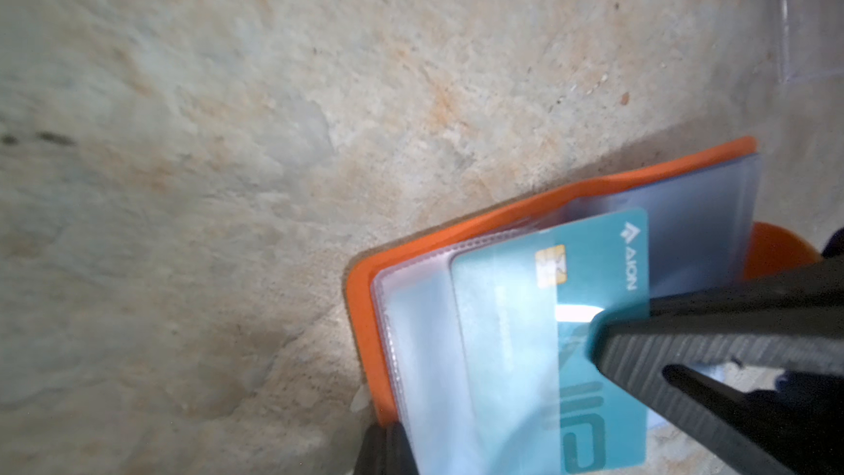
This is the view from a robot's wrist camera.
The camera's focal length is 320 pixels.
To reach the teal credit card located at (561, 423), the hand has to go right.
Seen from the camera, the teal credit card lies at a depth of 10.8 centimetres.
